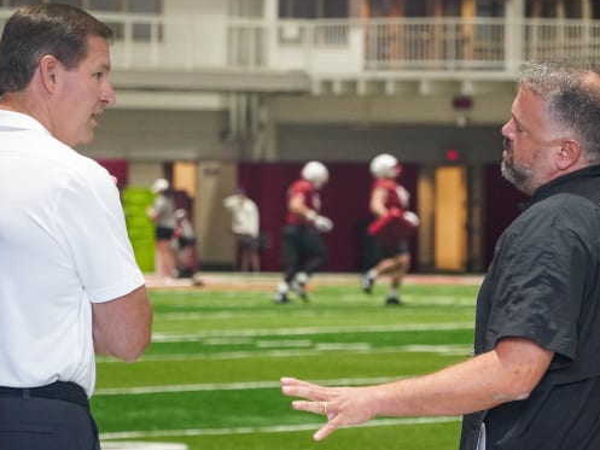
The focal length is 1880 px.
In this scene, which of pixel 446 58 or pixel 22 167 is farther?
pixel 446 58

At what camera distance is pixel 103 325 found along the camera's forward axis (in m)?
3.97

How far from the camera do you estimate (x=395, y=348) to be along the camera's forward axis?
58.1ft

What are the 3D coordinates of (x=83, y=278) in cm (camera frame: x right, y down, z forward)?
(-45, 11, 390)

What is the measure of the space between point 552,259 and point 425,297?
24298mm

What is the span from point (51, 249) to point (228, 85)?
114ft

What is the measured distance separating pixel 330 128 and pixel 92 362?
3818cm

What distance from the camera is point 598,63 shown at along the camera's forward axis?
413 centimetres

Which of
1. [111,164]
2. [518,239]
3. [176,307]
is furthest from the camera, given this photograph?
[111,164]

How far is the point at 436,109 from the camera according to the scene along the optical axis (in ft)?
135

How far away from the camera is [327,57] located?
4115cm

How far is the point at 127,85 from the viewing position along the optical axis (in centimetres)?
3807

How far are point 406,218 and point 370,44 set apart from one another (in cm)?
1540

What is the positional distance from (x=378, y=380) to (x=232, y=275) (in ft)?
80.8

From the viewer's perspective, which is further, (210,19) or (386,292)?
(210,19)

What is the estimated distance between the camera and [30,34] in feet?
13.2

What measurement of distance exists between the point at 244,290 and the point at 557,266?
26835 millimetres

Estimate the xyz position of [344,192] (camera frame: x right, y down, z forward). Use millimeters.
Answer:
(964, -703, 40509)

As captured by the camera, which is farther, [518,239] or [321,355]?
[321,355]

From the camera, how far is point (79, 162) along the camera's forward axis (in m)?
3.89

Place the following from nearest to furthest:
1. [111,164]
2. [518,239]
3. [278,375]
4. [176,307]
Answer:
[518,239]
[278,375]
[176,307]
[111,164]

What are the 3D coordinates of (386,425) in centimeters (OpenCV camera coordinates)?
(55, 126, 1183)

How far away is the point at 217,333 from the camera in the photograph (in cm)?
1982
